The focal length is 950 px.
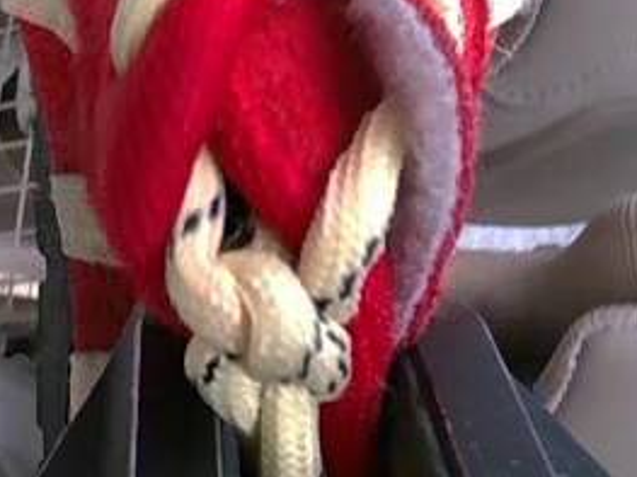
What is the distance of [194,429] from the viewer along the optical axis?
6.3 centimetres

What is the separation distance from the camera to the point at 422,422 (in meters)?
0.068

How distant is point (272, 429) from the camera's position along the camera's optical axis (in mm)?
65

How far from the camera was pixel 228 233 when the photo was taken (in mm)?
64

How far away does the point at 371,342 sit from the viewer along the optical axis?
0.223ft

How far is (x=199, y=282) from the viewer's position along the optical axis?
0.062 meters

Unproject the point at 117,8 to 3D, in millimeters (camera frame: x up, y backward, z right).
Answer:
(15, -61, -13)

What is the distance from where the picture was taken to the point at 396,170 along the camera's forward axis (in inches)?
2.54

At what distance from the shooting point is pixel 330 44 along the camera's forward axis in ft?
0.207

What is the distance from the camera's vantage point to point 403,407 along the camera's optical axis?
70mm

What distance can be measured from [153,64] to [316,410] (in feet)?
0.086

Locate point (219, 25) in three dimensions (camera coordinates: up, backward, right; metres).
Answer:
(0.013, -0.059, -0.006)

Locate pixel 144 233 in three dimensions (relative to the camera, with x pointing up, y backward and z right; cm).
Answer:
(0.0, -6.2, -1.2)
